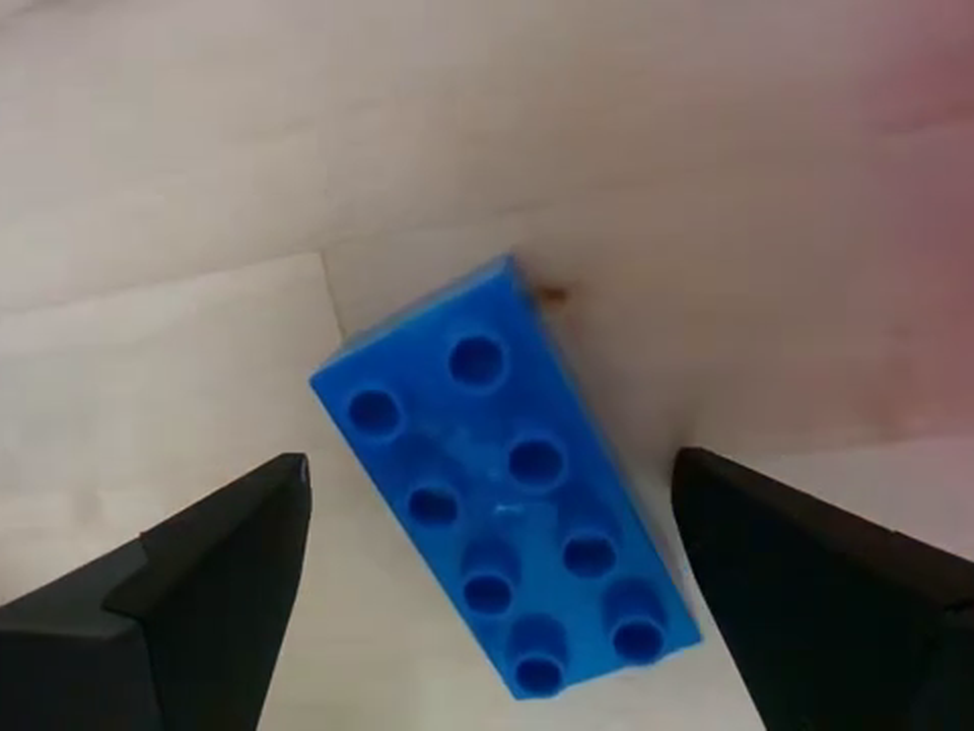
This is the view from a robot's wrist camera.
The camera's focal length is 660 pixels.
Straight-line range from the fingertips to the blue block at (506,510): 0.5 inches.
